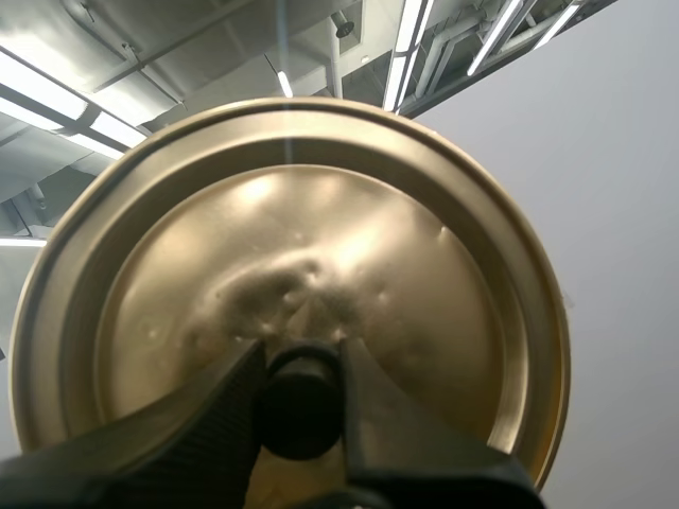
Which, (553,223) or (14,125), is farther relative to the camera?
(14,125)

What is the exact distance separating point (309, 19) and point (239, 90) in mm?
584

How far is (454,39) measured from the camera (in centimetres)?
271.1

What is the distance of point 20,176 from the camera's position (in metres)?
2.06

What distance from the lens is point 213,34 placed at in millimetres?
1801

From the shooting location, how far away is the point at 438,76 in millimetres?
3100

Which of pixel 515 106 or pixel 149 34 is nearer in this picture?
pixel 515 106

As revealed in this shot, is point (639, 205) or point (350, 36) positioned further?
point (350, 36)

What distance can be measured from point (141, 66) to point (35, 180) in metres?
0.97

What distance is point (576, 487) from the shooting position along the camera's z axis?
435 mm

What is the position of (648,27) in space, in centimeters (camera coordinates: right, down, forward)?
(31.5, -23.0, 42.6)

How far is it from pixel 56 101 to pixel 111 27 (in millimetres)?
345

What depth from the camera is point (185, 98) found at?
2.13 metres

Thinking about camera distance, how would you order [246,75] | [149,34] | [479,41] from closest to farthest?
[149,34] < [246,75] < [479,41]

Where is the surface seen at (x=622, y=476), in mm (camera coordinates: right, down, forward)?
(294, 242, 435)

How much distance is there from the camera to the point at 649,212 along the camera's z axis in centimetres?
42.8

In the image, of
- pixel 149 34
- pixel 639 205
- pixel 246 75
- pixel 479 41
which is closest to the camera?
pixel 639 205

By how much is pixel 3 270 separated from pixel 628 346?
3030 millimetres

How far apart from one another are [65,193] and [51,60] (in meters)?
1.13

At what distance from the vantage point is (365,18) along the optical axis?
234.1cm

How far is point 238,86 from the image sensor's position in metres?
2.32

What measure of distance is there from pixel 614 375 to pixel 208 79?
85.11 inches

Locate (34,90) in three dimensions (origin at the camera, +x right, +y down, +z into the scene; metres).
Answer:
(-1.085, -0.553, 1.436)
